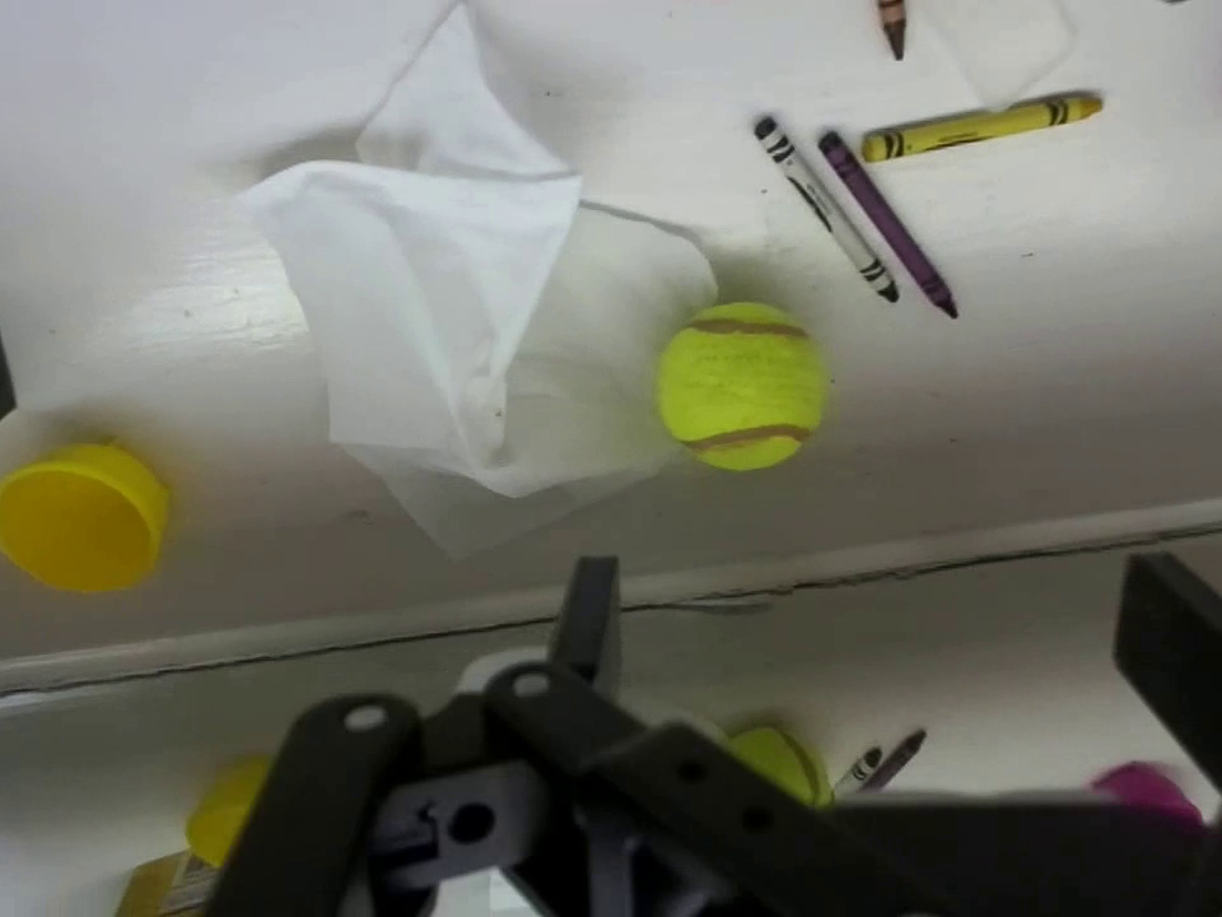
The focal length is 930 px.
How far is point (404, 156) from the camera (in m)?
0.33
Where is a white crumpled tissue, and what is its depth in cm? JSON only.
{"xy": [425, 294], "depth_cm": 35.9}
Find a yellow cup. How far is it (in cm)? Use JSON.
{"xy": [83, 516], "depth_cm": 37.9}
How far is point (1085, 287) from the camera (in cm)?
38.4
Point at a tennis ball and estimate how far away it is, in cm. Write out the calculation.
Location: (742, 386)
Edges: (681, 329), (803, 445)
Apparent size = sqrt((803 - 681)^2 + (445 - 329)^2) = 168 px
Physical size: about 6.1 cm
Distance = focal length * physical size / apparent size = 930 * 6.1 / 168 = 33.8 cm
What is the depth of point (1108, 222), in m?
0.37
